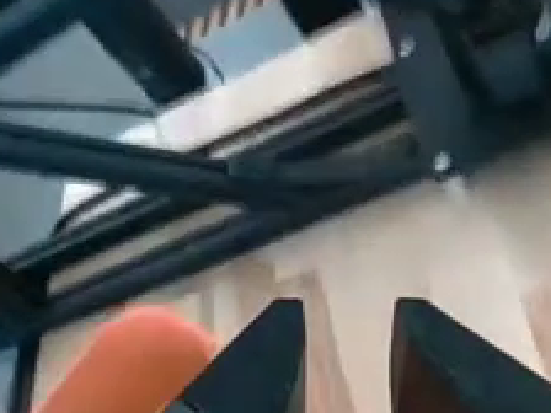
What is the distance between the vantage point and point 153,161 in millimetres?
447

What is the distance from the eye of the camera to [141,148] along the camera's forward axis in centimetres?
44.9

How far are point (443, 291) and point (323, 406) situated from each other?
0.285 ft

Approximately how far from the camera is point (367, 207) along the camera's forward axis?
19.00 inches

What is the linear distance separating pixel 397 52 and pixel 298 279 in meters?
0.158

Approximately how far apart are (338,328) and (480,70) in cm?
15.8

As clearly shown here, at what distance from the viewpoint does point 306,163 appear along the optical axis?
1.603 ft

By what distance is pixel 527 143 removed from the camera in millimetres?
446

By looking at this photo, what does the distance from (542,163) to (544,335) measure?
10.5 centimetres

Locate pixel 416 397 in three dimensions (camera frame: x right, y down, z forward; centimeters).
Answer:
(1.6, 2.1, 8.9)

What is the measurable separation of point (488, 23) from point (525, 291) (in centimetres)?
13.5

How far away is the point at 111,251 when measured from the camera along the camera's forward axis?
57.7 cm

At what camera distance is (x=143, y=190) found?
0.452m

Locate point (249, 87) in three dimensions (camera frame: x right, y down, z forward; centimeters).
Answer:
(-2.0, -9.0, 60.2)

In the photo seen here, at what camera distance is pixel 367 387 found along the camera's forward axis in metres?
0.408

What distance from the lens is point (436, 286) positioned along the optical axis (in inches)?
16.68

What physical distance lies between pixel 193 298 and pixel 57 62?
42.5 centimetres

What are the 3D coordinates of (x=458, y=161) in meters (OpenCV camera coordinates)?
(0.102, -0.025, 0.444)
